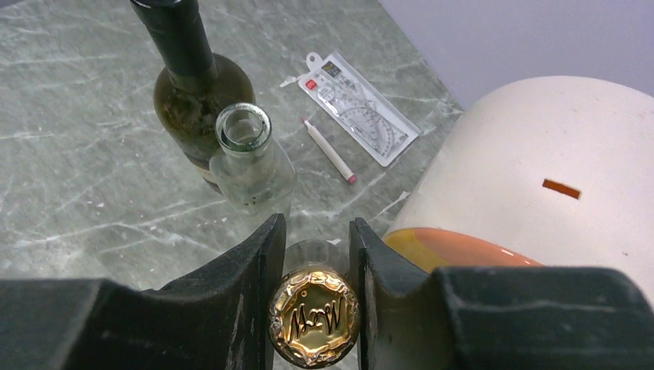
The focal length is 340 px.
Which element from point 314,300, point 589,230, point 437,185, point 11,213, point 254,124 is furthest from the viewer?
point 11,213

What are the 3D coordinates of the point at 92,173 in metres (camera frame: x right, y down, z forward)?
(-0.293, -0.013, 0.404)

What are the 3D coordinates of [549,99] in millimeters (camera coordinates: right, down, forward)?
(170, -66, 260)

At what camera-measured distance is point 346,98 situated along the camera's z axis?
481mm

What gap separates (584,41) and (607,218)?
9.04 inches

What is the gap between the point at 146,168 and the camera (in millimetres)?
416

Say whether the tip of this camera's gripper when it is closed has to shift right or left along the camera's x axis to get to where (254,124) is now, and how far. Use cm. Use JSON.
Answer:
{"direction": "left", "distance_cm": 3.7}

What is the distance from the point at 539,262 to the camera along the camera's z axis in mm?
196

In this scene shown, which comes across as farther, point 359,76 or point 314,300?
point 359,76

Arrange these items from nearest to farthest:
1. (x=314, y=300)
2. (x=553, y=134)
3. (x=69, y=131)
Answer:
1. (x=314, y=300)
2. (x=553, y=134)
3. (x=69, y=131)

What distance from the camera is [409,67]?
518 millimetres

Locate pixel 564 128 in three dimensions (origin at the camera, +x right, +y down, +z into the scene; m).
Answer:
(0.168, -0.040, 0.240)

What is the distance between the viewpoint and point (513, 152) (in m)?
0.245

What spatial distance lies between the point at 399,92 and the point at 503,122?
0.250 meters

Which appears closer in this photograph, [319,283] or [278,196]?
[319,283]

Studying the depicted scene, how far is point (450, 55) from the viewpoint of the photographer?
19.28 inches

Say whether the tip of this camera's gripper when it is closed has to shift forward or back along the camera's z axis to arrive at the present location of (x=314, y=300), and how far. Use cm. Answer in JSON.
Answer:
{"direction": "back", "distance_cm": 4.8}

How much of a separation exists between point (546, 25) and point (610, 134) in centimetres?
19.3

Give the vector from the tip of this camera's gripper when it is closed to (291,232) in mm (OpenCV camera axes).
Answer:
(-46, 43, 273)

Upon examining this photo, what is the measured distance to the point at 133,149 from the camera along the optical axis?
1.376 ft

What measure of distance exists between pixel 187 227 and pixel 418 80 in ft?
1.278

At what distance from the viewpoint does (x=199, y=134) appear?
0.241 metres

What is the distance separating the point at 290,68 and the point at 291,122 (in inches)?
3.39

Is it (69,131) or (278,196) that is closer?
(278,196)

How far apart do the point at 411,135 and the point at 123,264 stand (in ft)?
1.320

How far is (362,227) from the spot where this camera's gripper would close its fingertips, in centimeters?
2.8

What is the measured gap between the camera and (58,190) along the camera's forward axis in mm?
393
